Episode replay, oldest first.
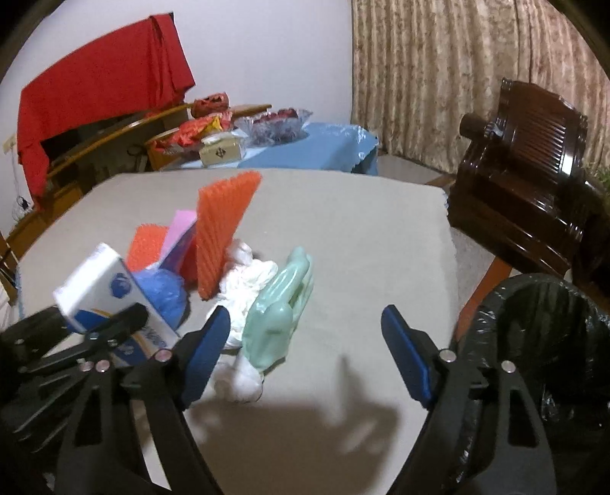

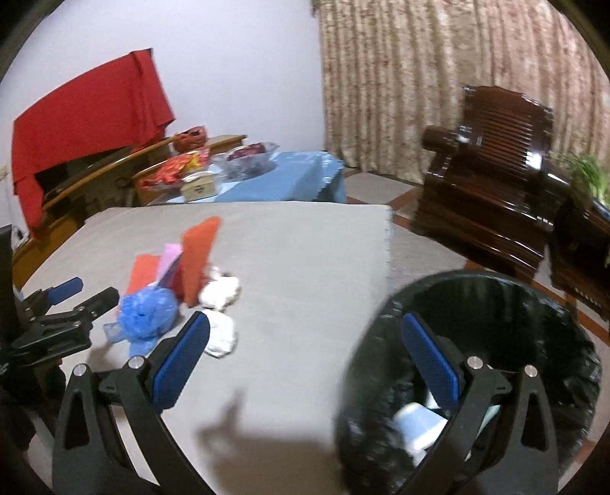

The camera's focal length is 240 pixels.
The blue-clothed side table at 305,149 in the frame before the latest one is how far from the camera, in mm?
632 mm
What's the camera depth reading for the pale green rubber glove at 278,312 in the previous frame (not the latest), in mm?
140 mm
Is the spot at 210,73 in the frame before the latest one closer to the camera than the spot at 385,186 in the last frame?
yes
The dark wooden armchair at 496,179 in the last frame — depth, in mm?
1115 mm
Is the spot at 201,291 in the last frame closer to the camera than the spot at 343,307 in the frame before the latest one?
no
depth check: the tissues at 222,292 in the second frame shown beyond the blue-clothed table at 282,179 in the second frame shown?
no
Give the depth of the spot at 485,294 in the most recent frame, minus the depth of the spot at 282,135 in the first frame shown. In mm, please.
-412 mm
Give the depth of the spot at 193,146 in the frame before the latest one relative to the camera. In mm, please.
597 mm
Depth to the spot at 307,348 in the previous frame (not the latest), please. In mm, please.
190 mm
